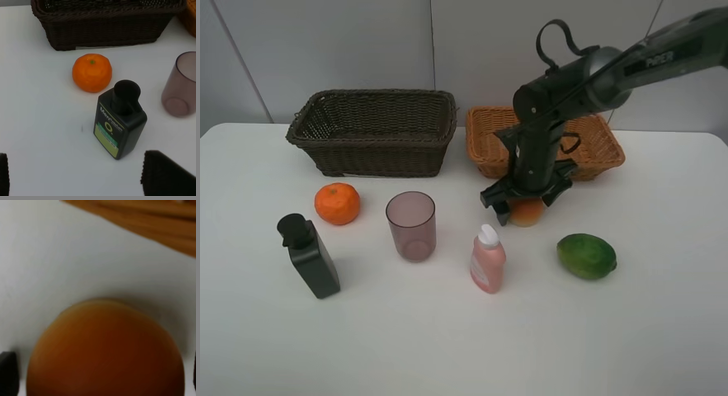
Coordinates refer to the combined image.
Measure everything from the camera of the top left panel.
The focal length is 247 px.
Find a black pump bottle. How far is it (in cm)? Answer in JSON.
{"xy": [119, 122], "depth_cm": 31.8}
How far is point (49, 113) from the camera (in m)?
0.44
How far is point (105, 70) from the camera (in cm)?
43.9
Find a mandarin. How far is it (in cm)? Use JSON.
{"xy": [91, 72], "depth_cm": 43.6}
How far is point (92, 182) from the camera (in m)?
0.37
